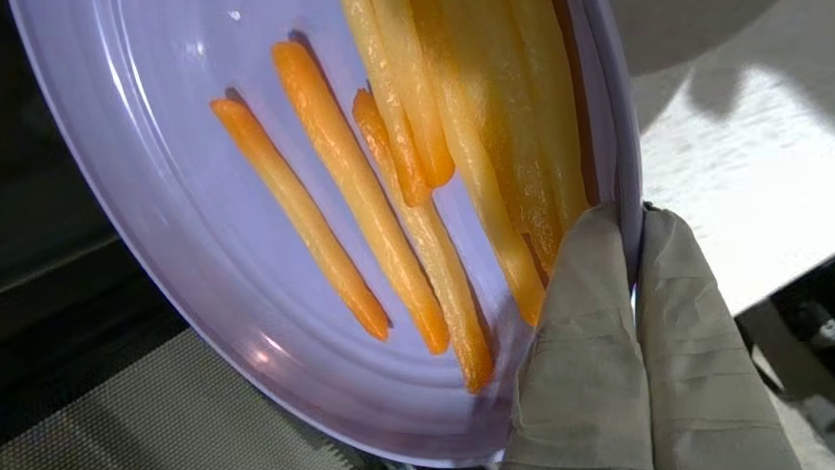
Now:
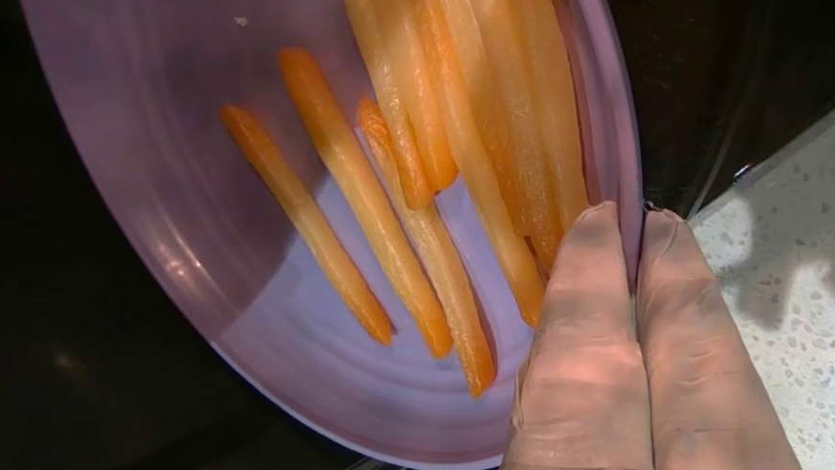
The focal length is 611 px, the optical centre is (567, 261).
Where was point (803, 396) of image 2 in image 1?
hidden
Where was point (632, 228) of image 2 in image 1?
on the gripper
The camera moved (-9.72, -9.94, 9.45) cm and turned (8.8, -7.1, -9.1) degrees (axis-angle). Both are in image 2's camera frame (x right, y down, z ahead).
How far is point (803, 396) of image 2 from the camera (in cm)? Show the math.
Same point in image 1: hidden, so can't triangulate
Depth: about 20.2 cm
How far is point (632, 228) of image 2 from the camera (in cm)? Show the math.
Same point in image 1: it moves with the camera, so can't triangulate
Depth: about 11.8 cm
